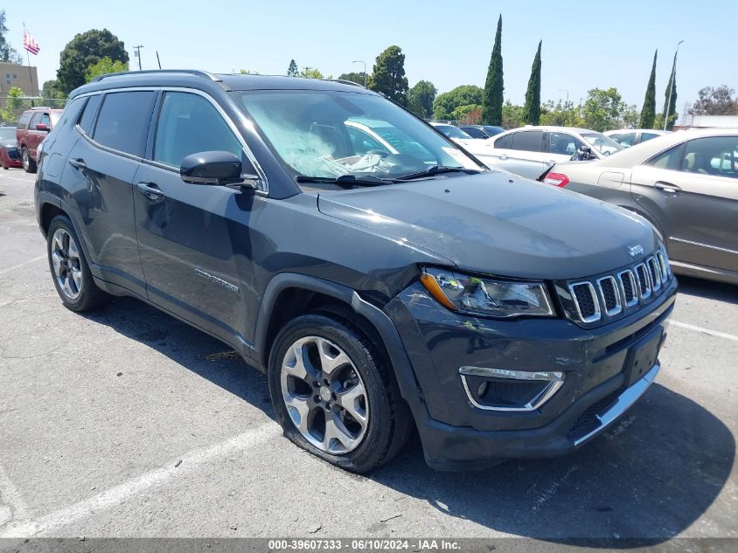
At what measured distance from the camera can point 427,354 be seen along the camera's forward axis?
246cm

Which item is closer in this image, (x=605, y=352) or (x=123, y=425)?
(x=605, y=352)

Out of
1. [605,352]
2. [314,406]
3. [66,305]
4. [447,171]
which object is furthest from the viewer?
[66,305]

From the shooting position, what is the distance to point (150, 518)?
2658 millimetres

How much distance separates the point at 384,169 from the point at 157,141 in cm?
151

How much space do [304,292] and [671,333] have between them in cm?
335

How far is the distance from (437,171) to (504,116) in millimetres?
52687

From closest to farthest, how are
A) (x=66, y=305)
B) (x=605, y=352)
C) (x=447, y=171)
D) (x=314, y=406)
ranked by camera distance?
(x=605, y=352) < (x=314, y=406) < (x=447, y=171) < (x=66, y=305)

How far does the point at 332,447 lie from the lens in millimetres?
2996

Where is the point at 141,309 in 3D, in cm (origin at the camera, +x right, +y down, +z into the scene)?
(-197, 29, 530)

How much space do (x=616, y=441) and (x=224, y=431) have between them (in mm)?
2111

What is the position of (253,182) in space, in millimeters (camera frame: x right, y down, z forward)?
(-594, -484, 3146)

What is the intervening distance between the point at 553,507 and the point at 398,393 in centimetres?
88

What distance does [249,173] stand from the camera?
10.5 feet

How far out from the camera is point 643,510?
2726 mm

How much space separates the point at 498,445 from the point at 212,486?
136 centimetres

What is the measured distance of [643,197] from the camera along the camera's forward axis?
6.19m

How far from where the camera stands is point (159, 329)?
4839 millimetres

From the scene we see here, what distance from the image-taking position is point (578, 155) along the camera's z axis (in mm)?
10010

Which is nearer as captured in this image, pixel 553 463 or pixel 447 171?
pixel 553 463

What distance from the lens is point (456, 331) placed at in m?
2.39

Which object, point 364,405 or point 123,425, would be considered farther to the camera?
point 123,425

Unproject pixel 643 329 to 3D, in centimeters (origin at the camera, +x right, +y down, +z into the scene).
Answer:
(126, 25, 283)
